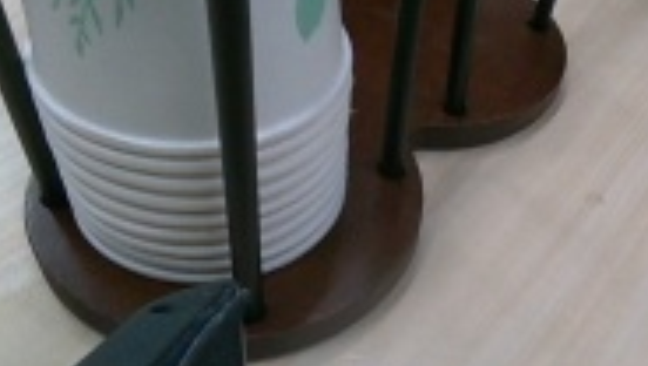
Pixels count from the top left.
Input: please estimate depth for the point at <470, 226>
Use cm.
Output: 23.0 centimeters.
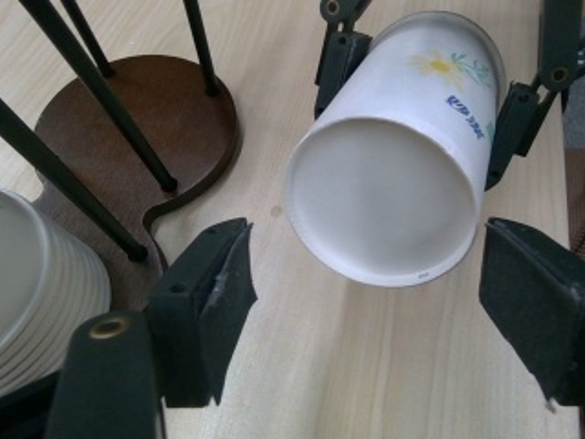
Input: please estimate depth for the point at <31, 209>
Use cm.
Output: 14.6 centimeters.
